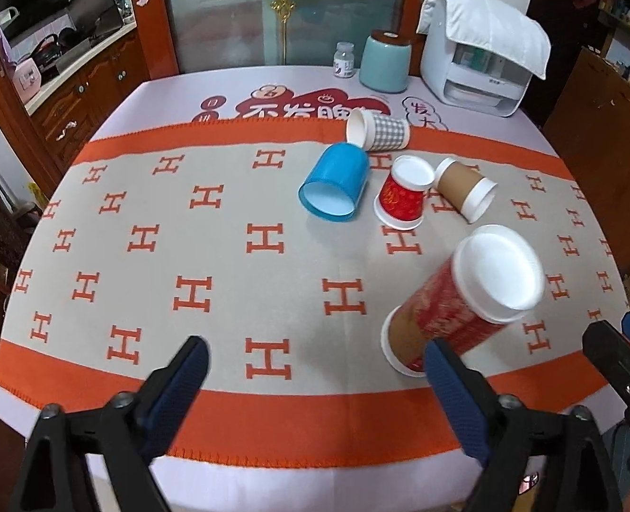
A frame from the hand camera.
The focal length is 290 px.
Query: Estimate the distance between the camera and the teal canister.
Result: 20.6 inches
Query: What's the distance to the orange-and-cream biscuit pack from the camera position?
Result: not in view
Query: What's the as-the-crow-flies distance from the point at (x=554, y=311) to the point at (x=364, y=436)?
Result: 13.3 inches
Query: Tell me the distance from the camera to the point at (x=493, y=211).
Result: 16.3 inches
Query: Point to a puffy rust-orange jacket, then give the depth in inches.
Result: not visible
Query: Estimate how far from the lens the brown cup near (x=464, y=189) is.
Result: 14.3 inches
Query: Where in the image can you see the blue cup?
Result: (x=336, y=185)
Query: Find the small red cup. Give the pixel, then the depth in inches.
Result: (x=403, y=199), 13.6 inches
